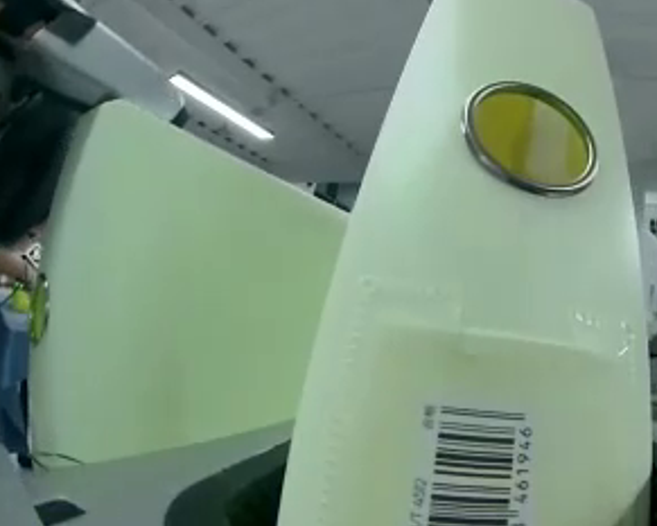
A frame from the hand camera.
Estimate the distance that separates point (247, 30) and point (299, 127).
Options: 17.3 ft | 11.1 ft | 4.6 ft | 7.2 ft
4.6 ft
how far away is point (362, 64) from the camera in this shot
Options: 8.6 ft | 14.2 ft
8.6 ft
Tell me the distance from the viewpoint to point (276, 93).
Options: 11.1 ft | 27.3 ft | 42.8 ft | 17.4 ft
11.1 ft
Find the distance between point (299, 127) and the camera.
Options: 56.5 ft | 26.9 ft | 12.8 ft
12.8 ft
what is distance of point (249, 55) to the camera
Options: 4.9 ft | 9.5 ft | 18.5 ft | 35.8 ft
9.5 ft
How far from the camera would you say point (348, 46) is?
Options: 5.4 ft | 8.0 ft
8.0 ft
